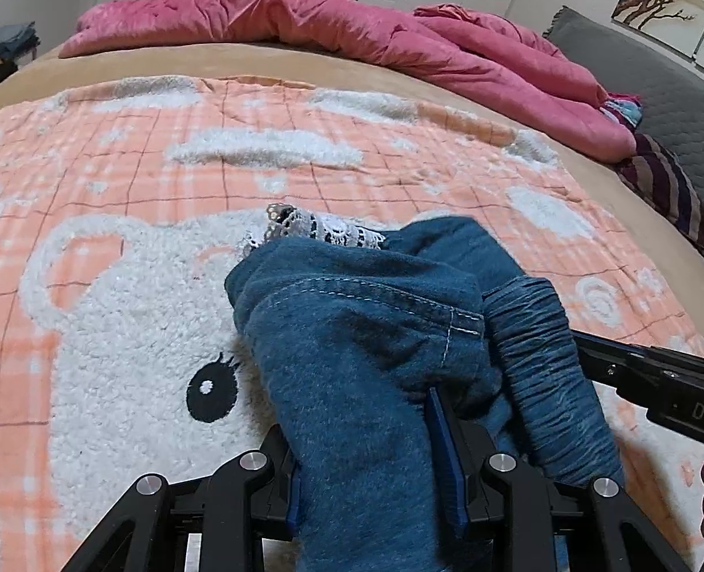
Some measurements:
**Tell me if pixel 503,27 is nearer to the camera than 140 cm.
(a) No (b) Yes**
b

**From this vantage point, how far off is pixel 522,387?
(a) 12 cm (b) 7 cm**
a

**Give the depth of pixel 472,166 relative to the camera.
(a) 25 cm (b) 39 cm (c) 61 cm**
b

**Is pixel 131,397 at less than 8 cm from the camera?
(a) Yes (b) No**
b

